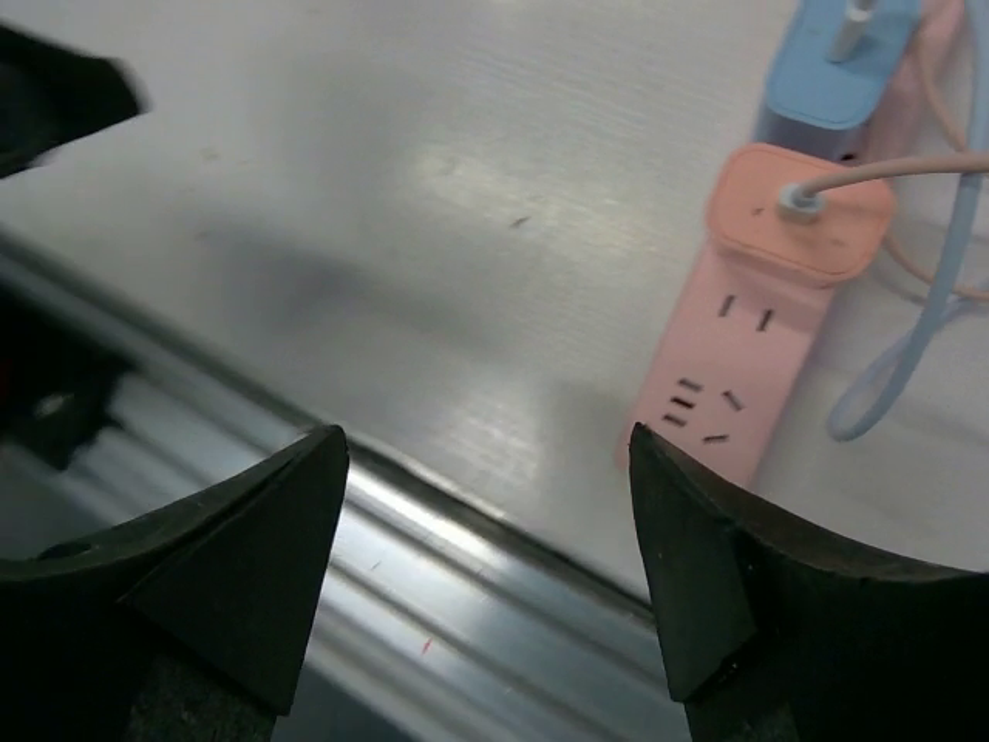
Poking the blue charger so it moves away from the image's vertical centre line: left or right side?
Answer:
left
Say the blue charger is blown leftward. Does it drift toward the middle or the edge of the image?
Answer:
the middle
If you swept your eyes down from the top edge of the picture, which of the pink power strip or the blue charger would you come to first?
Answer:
the blue charger
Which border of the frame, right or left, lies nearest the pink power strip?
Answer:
right
